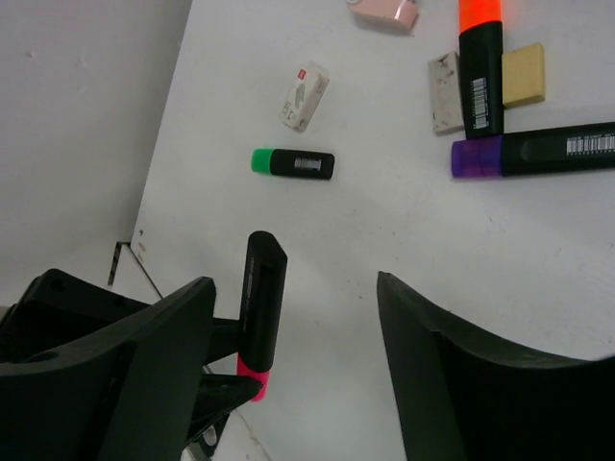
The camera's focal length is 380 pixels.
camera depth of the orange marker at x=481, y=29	24.3cm
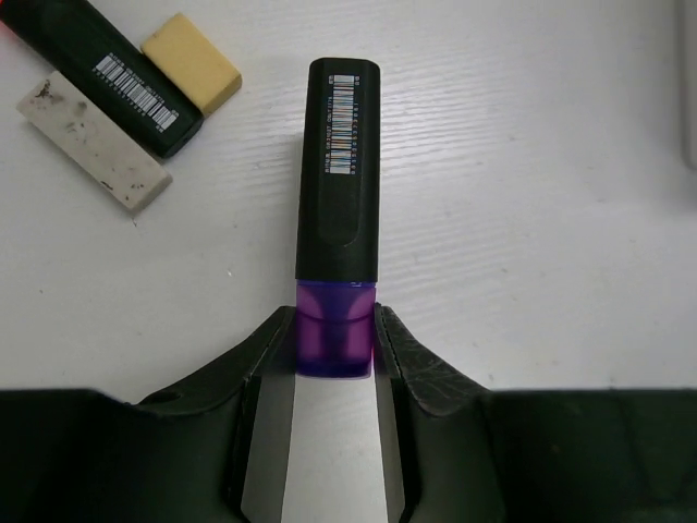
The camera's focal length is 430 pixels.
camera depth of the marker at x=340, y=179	13.6cm
